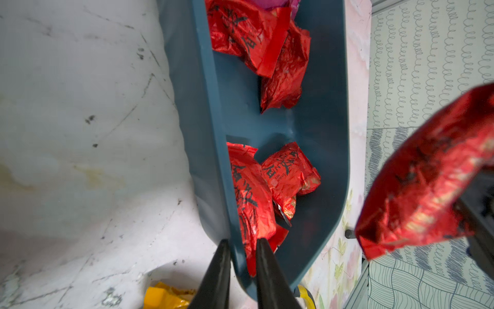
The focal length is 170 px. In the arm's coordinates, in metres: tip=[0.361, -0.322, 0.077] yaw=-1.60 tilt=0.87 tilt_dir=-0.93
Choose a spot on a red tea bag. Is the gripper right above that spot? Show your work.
Red tea bag: at (282, 87)
Spot straight below the gripper: (244, 248)
Error right in the picture ≈ 0.079 m
Error up in the picture ≈ 0.110 m
Picture right, in the arm's axes = (cos(yaw), sin(yaw)) = (cos(-1.60), sin(-1.60)) = (-0.029, -1.000)
Picture up, in the arm's axes = (-sin(yaw), cos(yaw)) = (1.000, -0.029)
Move = error right × picture right + error up × picture up = 0.079 × (-0.029, -1.000) + 0.110 × (1.000, -0.029) = (0.108, -0.082) m
Target = tip + move = (0.361, -0.322) + (0.108, -0.082) = (0.469, -0.404) m
Distance to move = √(0.108² + (-0.082)²) = 0.136 m
Lined up (within 0.02 m)? 0.136 ≥ 0.02, so no
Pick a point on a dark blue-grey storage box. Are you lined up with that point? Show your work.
Dark blue-grey storage box: at (307, 125)
Spot straight below the gripper: (244, 248)
Error right in the picture ≈ 0.137 m
Error up in the picture ≈ 0.082 m
Picture right, in the arm's axes = (cos(yaw), sin(yaw)) = (cos(-1.60), sin(-1.60)) = (-0.029, -1.000)
Picture up, in the arm's axes = (-sin(yaw), cos(yaw)) = (1.000, -0.029)
Move = error right × picture right + error up × picture up = 0.137 × (-0.029, -1.000) + 0.082 × (1.000, -0.029) = (0.078, -0.139) m
Target = tip + move = (0.361, -0.322) + (0.078, -0.139) = (0.439, -0.461) m
Distance to move = √(0.078² + (-0.139)²) = 0.159 m
Lined up (within 0.02 m)? 0.159 ≥ 0.02, so no
